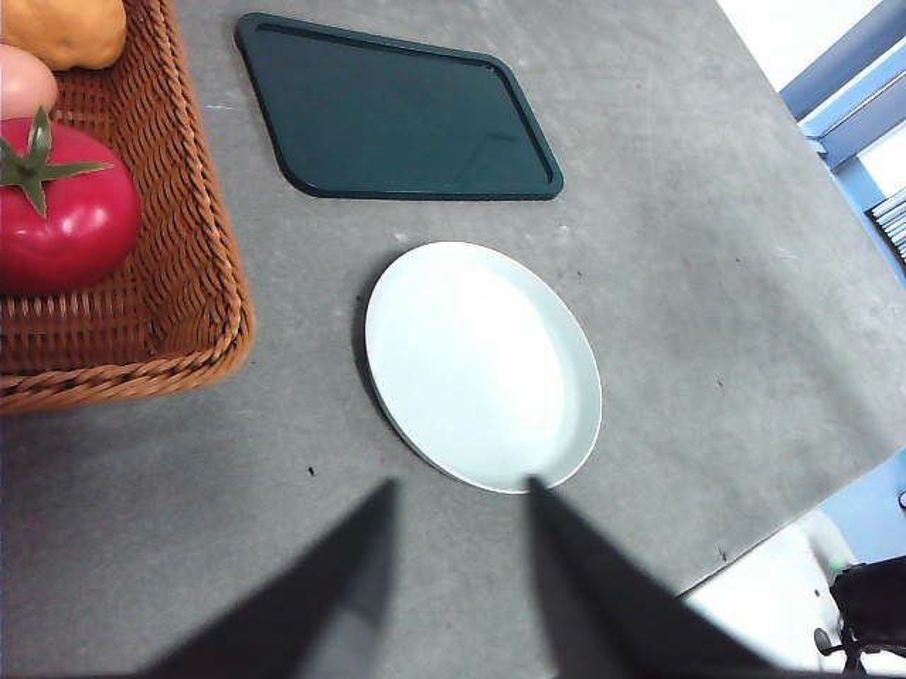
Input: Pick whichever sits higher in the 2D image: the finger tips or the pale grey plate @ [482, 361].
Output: the pale grey plate @ [482, 361]
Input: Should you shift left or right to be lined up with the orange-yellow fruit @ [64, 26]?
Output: left
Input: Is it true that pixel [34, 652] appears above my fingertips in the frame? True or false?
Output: false
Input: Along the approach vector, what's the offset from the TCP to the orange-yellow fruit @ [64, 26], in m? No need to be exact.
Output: 0.27 m
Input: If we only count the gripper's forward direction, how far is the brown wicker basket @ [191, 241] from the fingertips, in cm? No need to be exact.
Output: 21 cm
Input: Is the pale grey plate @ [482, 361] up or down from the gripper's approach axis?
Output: down
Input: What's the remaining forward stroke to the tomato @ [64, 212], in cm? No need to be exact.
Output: 17 cm
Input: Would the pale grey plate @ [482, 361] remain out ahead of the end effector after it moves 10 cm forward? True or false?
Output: true
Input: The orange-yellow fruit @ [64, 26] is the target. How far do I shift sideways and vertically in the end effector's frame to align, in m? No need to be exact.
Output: left 0.21 m; up 0.11 m
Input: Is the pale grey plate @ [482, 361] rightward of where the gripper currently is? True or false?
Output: true
